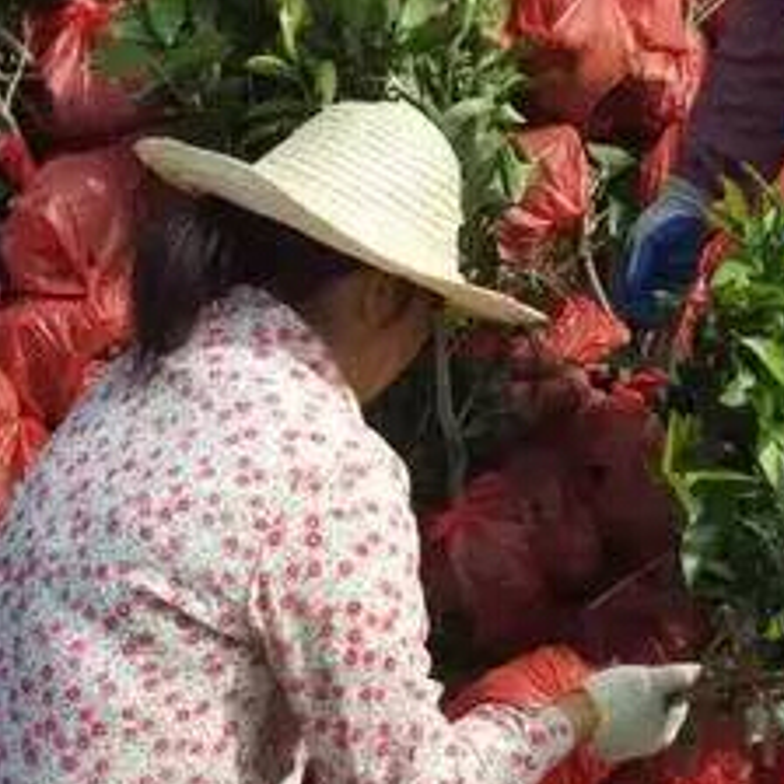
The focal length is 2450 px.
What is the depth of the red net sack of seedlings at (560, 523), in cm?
343.0
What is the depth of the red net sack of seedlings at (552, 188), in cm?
371.5
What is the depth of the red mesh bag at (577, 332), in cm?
364.6
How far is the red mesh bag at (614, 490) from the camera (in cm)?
347.9
